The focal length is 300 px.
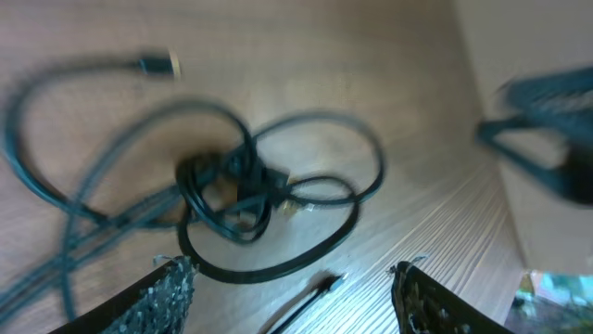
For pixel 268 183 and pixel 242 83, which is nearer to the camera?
pixel 268 183

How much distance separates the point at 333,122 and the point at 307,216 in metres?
0.109

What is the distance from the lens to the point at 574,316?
185.5cm

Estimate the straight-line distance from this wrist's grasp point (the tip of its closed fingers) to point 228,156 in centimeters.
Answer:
13.2

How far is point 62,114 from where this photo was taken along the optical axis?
17.4 cm

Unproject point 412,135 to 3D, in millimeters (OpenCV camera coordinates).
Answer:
(169, -47, 439)

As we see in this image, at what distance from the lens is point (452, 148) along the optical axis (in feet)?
1.723

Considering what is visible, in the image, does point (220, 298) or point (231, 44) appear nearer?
point (220, 298)

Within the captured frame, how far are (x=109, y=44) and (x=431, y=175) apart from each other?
1.415 feet

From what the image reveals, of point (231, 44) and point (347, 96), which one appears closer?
point (231, 44)

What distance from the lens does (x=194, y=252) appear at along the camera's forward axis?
0.680 feet

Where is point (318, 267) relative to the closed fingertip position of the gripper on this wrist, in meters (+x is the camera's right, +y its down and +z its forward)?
(0.021, 0.060, 0.188)

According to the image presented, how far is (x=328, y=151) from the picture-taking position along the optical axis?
12.46 inches

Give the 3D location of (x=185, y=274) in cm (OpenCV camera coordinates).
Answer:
(-3.3, 3.2, 9.0)

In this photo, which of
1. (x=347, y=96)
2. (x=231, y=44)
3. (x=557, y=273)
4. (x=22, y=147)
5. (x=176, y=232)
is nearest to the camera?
(x=22, y=147)

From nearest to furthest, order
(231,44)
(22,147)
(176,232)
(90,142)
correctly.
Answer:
(22,147) → (90,142) → (176,232) → (231,44)

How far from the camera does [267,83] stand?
277 mm

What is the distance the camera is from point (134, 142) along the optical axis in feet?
0.646

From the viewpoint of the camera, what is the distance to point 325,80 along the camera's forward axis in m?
0.331

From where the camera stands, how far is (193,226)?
0.214 metres

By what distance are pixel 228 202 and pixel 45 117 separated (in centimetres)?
12.4

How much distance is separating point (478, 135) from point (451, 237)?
0.302m

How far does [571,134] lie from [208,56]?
0.238m

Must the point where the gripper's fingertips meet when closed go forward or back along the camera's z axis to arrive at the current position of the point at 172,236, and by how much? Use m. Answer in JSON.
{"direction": "forward", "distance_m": 0.108}

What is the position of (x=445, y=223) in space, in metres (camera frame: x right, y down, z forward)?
(0.230, 0.086, 0.466)

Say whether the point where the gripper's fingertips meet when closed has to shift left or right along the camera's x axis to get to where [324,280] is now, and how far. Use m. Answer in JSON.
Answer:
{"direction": "right", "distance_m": 0.027}

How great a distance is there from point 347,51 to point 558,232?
2.082 feet
